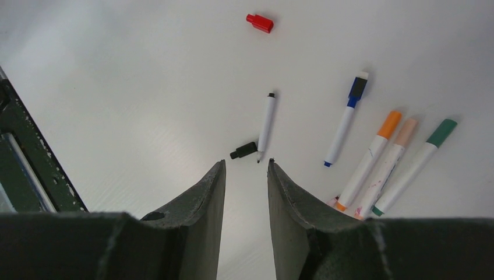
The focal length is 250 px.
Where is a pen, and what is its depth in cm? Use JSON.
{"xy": [447, 126], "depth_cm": 25.1}
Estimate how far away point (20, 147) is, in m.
0.434
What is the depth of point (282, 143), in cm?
30.5
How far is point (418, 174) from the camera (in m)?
0.262
